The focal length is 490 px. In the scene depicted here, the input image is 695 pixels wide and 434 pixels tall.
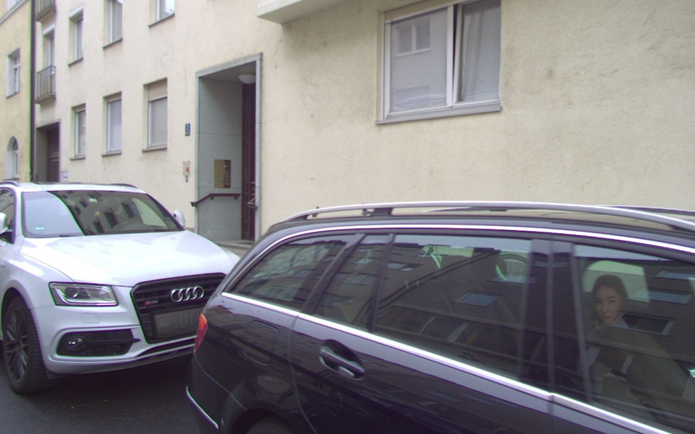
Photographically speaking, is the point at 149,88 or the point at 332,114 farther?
the point at 149,88

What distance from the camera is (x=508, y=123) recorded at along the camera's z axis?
5.46 metres

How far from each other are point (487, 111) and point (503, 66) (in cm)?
61

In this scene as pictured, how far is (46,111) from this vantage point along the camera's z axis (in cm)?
1644

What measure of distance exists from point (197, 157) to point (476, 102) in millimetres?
6053

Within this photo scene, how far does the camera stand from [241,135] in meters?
10.4

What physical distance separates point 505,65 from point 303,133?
11.4 feet

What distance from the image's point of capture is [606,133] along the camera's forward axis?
481 cm

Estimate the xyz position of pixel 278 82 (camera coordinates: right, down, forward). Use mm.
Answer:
(-1165, -2217, 8200)

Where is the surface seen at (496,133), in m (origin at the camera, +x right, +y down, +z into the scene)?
(1.72, -0.93, 5.57)

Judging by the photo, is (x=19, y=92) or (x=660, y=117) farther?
(x=19, y=92)

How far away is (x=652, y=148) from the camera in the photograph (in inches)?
178

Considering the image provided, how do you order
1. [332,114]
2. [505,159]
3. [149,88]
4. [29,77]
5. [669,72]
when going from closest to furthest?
[669,72] < [505,159] < [332,114] < [149,88] < [29,77]

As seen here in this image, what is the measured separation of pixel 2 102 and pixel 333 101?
19285mm

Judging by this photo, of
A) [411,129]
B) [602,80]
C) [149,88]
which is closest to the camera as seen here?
[602,80]

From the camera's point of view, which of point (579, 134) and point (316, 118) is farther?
point (316, 118)

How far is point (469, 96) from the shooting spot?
20.1 ft

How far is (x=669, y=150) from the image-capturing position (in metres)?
4.44

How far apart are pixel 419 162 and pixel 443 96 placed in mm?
900

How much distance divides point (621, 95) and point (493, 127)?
53.4 inches

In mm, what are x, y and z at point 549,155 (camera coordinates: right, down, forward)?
(2170, -636, 5191)

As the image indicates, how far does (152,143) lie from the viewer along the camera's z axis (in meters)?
11.7

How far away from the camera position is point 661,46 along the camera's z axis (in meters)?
4.43
